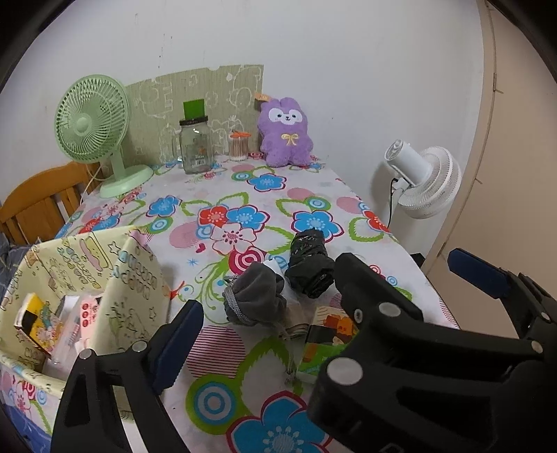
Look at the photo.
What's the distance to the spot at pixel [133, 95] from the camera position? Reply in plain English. I'd say 39.8 cm.
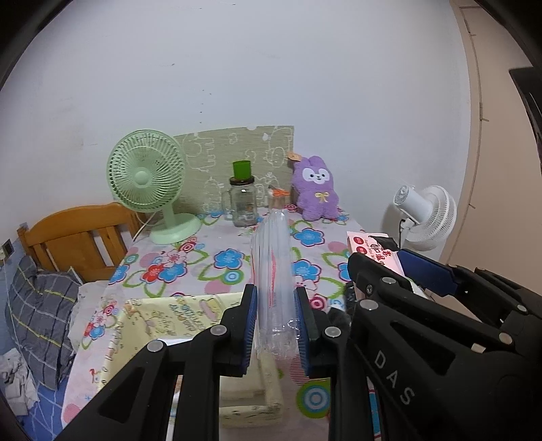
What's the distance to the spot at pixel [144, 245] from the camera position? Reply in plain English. I'd say 53.9 cm.
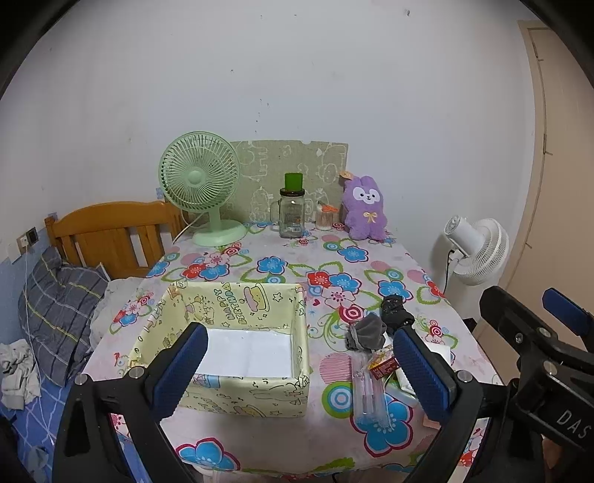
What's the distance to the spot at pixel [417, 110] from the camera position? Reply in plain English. I'd say 60.3 cm.
